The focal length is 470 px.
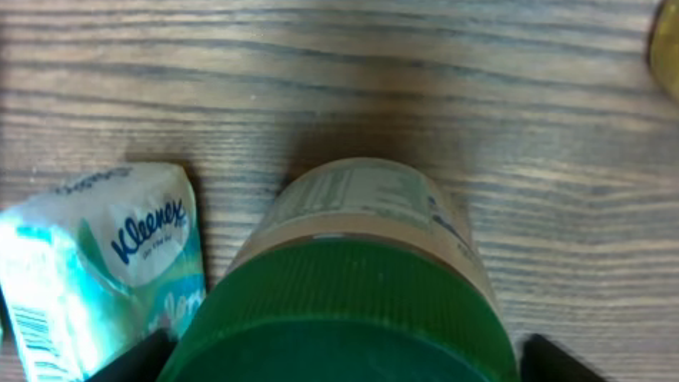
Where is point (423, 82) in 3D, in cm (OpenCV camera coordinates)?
(2.5, -3.2, 13.3)

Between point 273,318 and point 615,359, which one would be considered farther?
point 615,359

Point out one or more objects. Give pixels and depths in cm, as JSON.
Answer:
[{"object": "bottle", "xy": [339, 361], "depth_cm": 6.6}, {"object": "small tissue pack", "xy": [102, 273], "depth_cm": 10.9}]

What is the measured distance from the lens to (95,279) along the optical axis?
107 mm

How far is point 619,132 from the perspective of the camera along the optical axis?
0.431 ft

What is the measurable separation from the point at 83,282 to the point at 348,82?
3.33 inches

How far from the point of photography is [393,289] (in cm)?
7.1

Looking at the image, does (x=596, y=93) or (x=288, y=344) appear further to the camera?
(x=596, y=93)

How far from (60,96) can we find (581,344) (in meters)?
0.19

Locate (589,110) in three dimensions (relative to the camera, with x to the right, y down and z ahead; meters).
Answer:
(0.073, -0.023, 0.131)

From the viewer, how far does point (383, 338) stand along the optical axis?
6.4 centimetres

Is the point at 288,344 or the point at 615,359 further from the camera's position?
the point at 615,359

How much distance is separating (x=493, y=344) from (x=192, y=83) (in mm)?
112

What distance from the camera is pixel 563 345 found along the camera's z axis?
15.6cm

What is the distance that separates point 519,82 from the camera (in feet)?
0.43

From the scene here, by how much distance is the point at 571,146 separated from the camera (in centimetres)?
13.4

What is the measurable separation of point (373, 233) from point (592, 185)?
0.291ft

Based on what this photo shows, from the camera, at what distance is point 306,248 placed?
8.2cm
